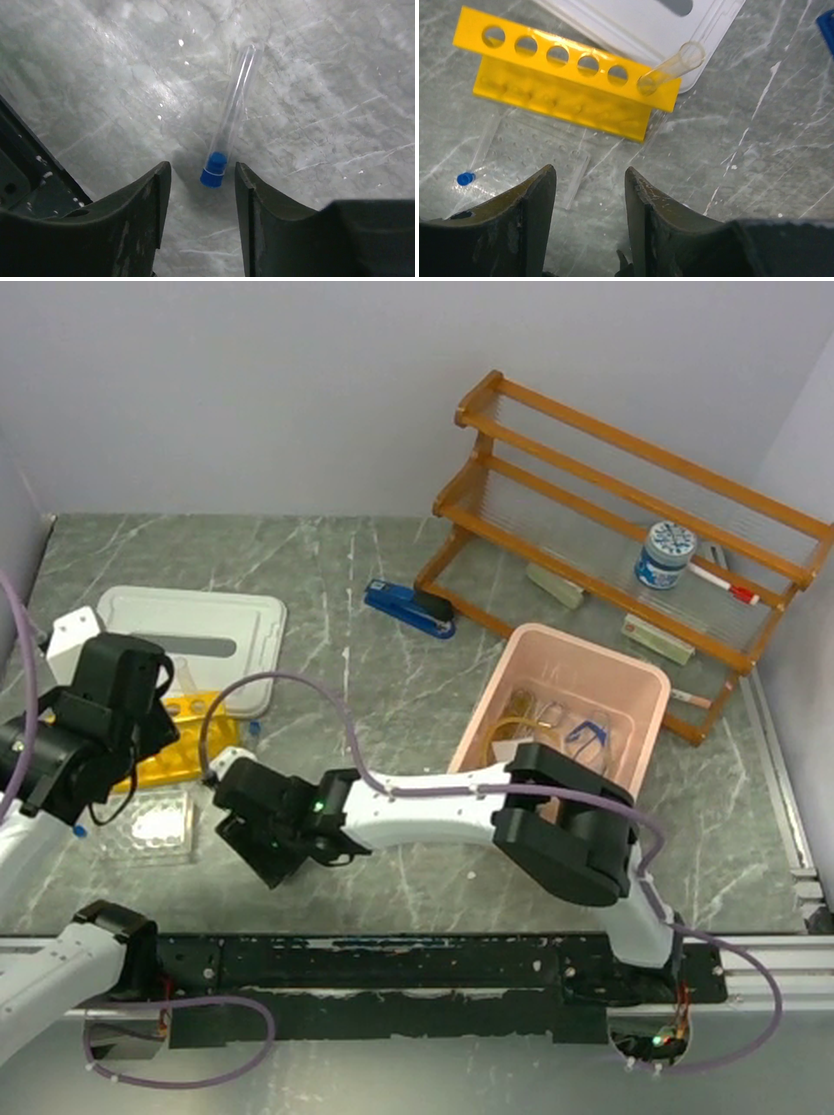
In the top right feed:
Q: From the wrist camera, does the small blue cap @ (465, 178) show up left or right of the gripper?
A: Left
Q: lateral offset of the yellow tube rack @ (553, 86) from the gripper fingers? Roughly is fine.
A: 6 centimeters left
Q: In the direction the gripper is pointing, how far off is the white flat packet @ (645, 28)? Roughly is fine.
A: ~25 centimeters
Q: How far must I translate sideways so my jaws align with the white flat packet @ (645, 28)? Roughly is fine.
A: 6 centimeters right
